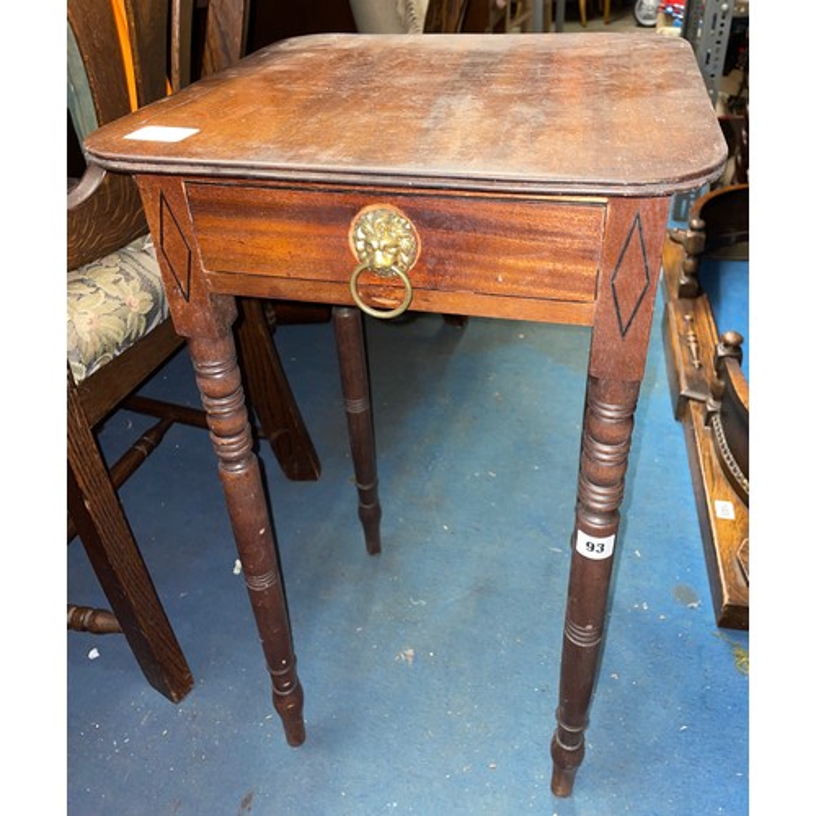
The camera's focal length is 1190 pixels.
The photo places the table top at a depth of 3.4 ft.
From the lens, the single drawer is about 3.2 ft away.
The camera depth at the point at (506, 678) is 4.8 ft.
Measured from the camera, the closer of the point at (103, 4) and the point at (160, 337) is the point at (103, 4).
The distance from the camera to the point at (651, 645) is 4.9 ft.
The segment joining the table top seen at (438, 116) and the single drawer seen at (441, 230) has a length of 0.4 ft.
